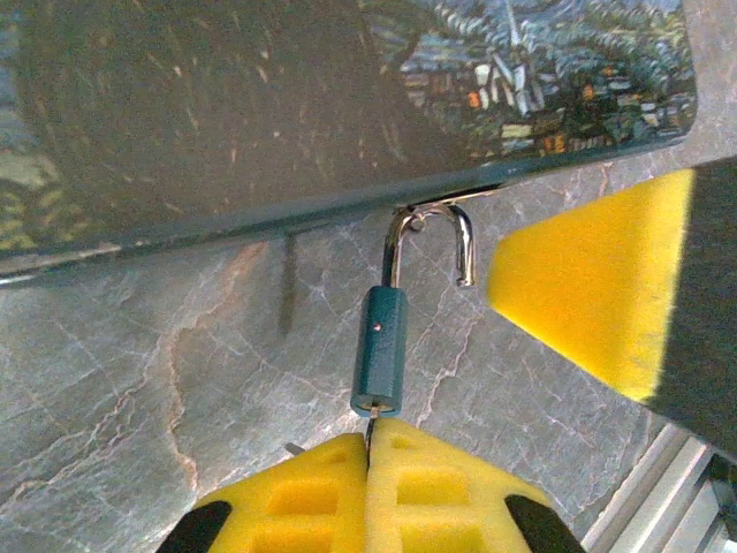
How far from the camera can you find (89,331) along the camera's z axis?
113 mm

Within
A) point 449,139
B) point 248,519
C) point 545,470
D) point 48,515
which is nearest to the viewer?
point 248,519

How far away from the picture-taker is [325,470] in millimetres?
73

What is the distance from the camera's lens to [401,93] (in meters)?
0.08

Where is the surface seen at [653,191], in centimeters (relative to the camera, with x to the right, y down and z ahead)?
(4.3, -1.3, 6.6)

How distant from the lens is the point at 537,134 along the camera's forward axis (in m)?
0.09

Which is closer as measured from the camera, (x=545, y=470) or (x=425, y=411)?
(x=425, y=411)

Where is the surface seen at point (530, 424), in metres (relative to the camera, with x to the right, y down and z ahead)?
(0.070, 0.062, 0.190)

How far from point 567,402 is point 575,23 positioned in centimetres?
16.0

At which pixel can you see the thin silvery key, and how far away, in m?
[371,422], 0.092 m

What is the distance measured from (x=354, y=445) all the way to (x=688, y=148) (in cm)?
29.7

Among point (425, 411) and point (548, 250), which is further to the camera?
point (425, 411)

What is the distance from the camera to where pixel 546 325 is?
8.0 cm

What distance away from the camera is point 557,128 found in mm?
94

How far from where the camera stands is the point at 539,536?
55 mm

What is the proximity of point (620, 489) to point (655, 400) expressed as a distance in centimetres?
19.7

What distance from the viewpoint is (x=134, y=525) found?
11.5 centimetres

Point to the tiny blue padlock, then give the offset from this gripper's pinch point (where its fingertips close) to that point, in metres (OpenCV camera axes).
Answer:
(379, 351), offset (0.002, -0.020, -0.001)

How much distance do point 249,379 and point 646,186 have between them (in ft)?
0.36
